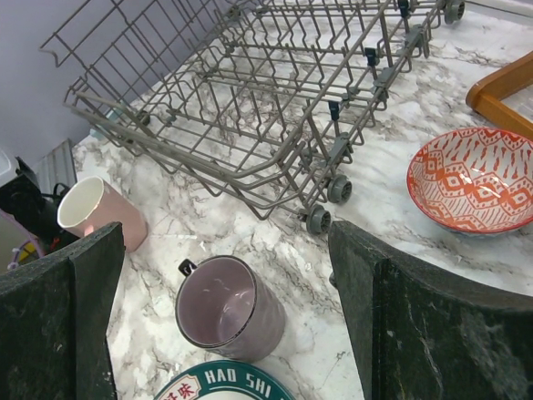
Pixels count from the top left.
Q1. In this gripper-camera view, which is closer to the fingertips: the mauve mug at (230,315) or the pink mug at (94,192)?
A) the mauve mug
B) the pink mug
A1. A

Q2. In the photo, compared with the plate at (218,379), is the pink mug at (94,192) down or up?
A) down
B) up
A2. B

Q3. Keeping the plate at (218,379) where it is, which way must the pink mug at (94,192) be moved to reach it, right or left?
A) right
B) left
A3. A

